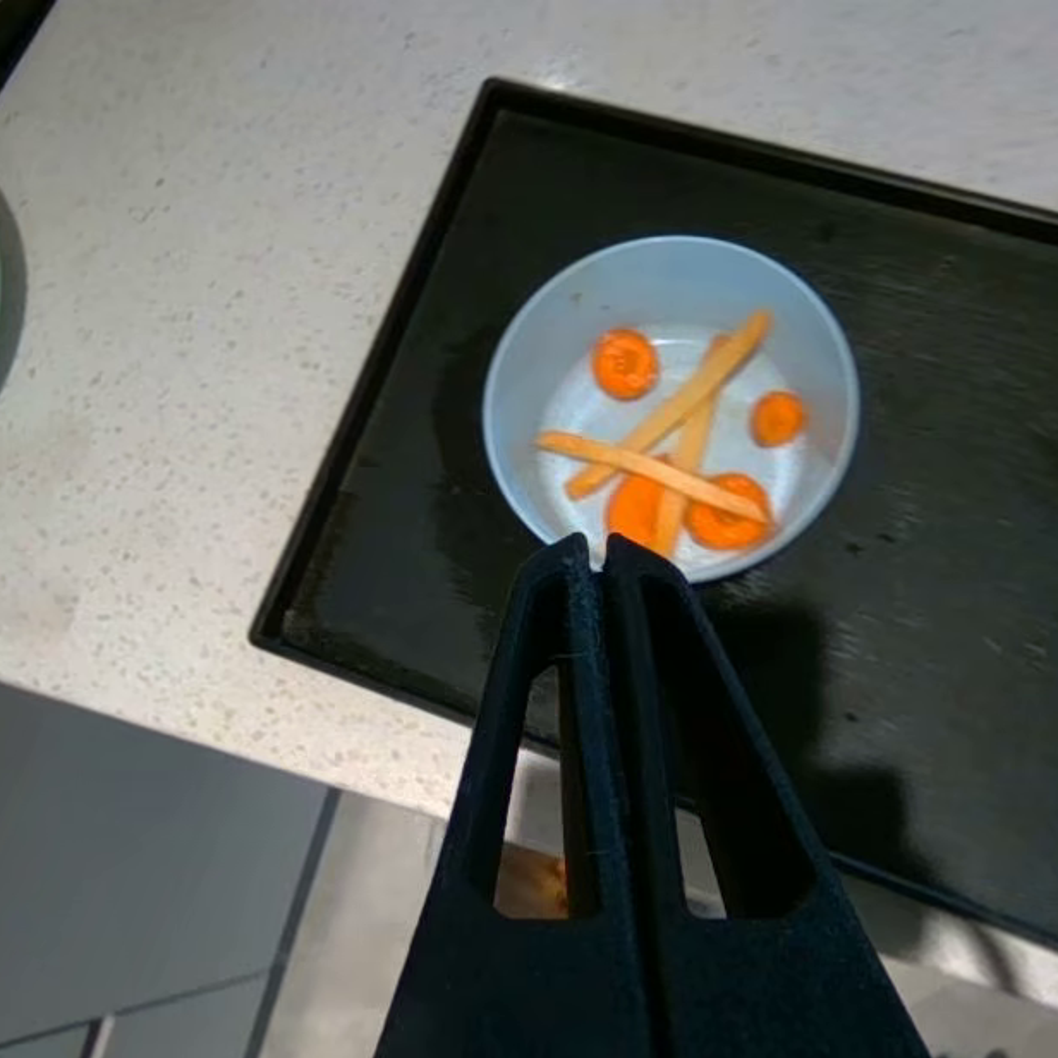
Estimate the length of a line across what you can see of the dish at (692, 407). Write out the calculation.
Real size ≈ 12.2 cm
Endpoints: (491, 362), (855, 444)
Size in the image = √((855 - 491)² + (444 - 362)²) = 373 px
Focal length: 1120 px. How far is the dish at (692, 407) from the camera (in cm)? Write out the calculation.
Depth = focal length × real size / size in the image = 1120 × 12.2 / 373 = 36.6 cm
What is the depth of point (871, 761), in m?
0.377
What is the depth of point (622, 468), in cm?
39.3
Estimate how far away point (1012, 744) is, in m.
0.371
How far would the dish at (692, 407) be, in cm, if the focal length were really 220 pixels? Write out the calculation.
Depth = focal length × real size / size in the image = 220 × 12.2 / 373 = 7.2 cm
